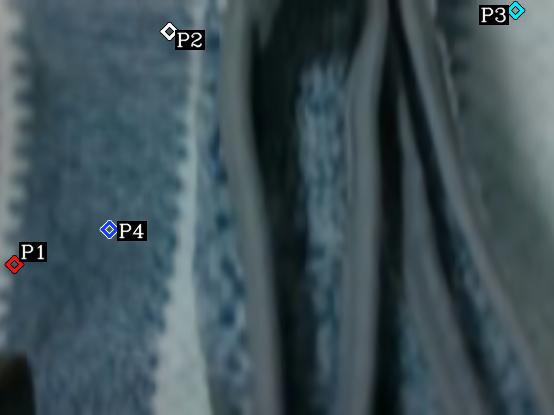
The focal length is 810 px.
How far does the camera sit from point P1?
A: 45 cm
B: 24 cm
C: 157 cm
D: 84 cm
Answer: B
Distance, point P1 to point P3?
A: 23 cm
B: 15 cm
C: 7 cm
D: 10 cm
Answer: B
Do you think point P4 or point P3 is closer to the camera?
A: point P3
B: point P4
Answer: A
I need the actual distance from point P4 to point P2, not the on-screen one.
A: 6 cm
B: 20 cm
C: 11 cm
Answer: A
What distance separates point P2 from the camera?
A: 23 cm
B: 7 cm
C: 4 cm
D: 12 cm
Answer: A
